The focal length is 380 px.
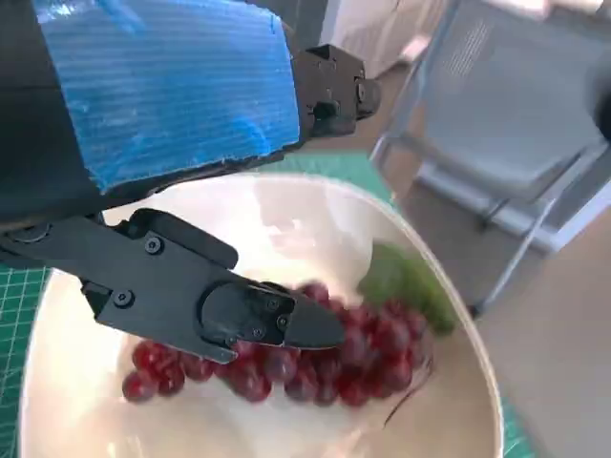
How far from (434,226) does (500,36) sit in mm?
958

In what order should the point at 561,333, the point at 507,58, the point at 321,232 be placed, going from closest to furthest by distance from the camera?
the point at 321,232 → the point at 507,58 → the point at 561,333

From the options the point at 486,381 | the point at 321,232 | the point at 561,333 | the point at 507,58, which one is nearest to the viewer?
the point at 486,381

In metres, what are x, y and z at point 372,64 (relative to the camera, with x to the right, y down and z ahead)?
(0.374, -0.912, 2.033)

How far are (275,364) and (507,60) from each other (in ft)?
3.042

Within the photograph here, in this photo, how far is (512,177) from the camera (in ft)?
3.321

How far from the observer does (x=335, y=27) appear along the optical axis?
1.505m

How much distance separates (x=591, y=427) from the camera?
1.157 meters

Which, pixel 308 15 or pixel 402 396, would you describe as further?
pixel 308 15

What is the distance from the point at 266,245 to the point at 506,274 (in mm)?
1218

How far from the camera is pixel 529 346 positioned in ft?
4.344

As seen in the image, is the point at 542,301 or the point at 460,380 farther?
the point at 542,301

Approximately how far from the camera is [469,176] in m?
1.069

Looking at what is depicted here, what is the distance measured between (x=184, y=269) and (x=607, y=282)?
2121 millimetres

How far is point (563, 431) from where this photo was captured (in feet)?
3.701

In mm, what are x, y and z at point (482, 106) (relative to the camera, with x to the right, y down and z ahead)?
(448, -314, 933)

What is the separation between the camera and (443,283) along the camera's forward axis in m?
0.258

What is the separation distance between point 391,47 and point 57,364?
7.510 ft

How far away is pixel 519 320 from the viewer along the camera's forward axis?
1.404m

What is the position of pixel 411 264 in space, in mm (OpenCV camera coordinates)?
(79, 24, 274)

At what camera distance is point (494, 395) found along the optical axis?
0.696 feet

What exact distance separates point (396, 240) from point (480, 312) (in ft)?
4.110

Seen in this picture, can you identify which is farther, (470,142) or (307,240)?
(470,142)
